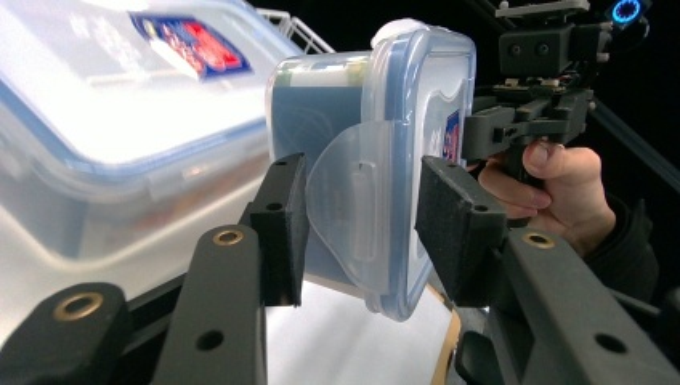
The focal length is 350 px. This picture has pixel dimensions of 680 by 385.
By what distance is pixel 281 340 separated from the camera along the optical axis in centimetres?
39.8

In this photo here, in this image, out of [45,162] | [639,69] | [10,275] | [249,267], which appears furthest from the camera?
[639,69]

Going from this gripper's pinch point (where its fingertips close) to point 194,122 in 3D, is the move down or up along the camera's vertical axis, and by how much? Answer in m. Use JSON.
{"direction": "up", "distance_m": 0.032}

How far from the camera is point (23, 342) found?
0.163ft

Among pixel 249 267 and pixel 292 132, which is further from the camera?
pixel 292 132

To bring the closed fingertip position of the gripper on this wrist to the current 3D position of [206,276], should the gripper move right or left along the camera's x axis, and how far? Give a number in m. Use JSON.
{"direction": "left", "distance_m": 0.034}

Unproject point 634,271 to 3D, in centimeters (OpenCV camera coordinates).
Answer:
(24.9, 6.7, 29.2)

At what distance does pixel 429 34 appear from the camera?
116mm

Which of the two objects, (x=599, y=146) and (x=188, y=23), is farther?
(x=599, y=146)

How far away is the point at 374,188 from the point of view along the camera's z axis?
119 mm

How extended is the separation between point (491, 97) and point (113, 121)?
23.2 cm

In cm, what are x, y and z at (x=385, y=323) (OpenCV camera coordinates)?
(6.6, 19.0, 50.6)

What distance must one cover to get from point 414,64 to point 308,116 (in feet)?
0.15

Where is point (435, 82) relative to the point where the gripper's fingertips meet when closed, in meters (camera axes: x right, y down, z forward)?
(0.029, -0.046, 0.029)

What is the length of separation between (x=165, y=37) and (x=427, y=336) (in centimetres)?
52.1

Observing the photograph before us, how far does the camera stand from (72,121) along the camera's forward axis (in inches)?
4.67

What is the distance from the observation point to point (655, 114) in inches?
38.86

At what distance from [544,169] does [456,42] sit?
11.2 centimetres

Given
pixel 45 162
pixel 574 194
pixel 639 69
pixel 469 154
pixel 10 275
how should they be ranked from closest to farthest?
1. pixel 45 162
2. pixel 469 154
3. pixel 574 194
4. pixel 10 275
5. pixel 639 69

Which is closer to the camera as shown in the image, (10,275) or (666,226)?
(10,275)

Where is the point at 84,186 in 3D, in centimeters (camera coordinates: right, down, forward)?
(-8.4, -0.2, 11.4)

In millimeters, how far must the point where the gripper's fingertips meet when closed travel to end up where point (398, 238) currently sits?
20

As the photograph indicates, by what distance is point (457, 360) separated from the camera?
20.74 inches

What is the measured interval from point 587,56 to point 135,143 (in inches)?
10.25

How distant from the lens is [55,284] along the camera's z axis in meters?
0.30

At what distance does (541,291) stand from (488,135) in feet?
0.46

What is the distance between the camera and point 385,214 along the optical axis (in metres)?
0.12
